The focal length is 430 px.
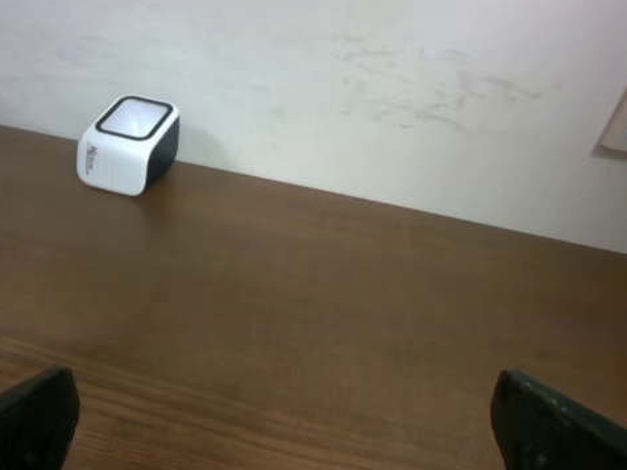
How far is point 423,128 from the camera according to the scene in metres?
0.575

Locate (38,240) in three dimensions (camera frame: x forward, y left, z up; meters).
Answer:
(0.394, 0.266, -0.005)

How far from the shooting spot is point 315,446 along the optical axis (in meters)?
0.271

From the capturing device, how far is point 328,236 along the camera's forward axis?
0.511 meters

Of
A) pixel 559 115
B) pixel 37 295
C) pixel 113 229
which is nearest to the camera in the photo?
pixel 37 295

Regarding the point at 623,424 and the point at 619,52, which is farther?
the point at 619,52

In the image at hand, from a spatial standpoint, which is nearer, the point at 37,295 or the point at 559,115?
the point at 37,295

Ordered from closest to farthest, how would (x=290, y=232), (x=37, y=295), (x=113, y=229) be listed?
(x=37, y=295) → (x=113, y=229) → (x=290, y=232)

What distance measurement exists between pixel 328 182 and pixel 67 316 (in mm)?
397

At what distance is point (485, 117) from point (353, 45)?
0.193m

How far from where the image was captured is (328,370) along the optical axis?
32.8 centimetres

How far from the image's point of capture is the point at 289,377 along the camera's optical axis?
1.032 ft

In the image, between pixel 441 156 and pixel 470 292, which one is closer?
pixel 470 292

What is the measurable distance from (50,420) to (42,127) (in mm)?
674

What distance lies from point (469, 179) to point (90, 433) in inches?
21.11

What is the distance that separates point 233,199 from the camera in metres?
0.546

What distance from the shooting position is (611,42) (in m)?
0.509

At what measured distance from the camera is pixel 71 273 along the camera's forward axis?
0.362 metres

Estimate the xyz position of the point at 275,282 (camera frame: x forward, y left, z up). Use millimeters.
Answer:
(412, 37, -46)

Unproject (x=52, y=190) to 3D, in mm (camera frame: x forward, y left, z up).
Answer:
(476, 306, 52)

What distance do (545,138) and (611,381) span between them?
31.2 centimetres

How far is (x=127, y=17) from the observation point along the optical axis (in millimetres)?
537

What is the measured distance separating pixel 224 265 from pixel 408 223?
0.914 ft
